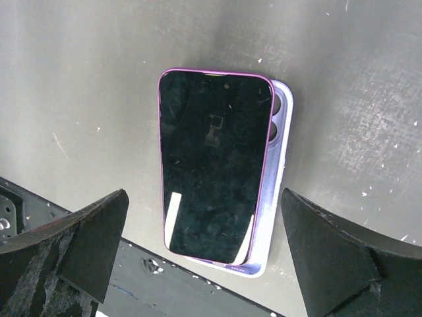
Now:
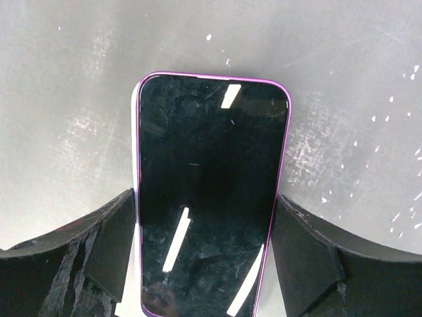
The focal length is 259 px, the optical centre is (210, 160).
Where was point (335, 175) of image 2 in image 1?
[376, 173]
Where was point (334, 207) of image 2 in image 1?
[374, 200]
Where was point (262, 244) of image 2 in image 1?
moved
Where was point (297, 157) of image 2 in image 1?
[339, 157]
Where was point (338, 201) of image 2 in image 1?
[378, 195]
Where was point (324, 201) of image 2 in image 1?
[364, 194]
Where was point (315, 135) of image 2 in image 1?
[356, 139]
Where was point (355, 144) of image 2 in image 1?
[395, 146]
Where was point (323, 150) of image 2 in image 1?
[363, 151]
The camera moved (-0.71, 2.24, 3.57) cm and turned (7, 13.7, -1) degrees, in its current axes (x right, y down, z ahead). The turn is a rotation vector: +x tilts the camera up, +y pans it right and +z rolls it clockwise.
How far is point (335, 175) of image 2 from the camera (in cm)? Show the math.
In image 1: (376, 173)
Lens distortion: small
Without the rotation = (376, 173) rotated by (-7, -13.7, 1) degrees = (300, 204)
Shift in x = 300 − 335 = -35 px
Pixels from centre = 300 − 210 = 90 px
Depth = (focal length × move right − pixels from centre × move ahead) ÷ shift = (259 × (-0.71) − 90 × 3.57) ÷ (-35) = (-183.89 − 321.3) ÷ (-35) = -505.19 ÷ (-35) = 14.4 cm
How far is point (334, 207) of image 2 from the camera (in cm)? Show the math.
In image 1: (374, 200)
Lens distortion: small
Without the rotation = (374, 200) rotated by (-7, -13.7, 1) degrees = (299, 229)
Shift in x = 299 − 334 = -35 px
Pixels from centre = 299 − 210 = 89 px
Depth = (focal length × move right − pixels from centre × move ahead) ÷ shift = (259 × (-0.71) − 89 × 3.57) ÷ (-35) = (-183.89 − 317.73) ÷ (-35) = -501.62 ÷ (-35) = 14.3 cm
